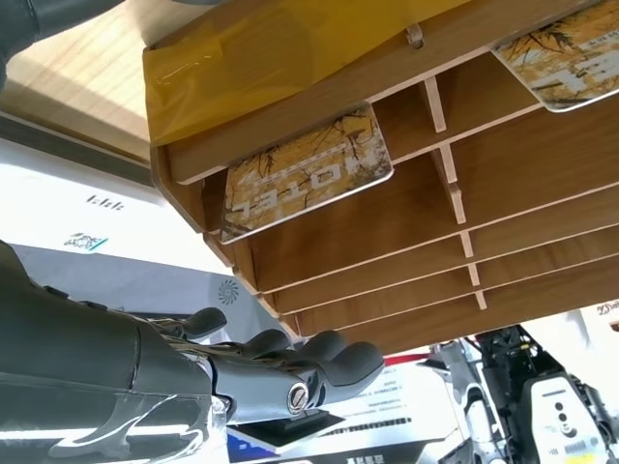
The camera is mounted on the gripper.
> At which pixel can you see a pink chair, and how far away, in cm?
not visible
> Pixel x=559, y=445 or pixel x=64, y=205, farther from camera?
pixel x=559, y=445
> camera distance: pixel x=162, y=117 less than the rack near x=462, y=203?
yes
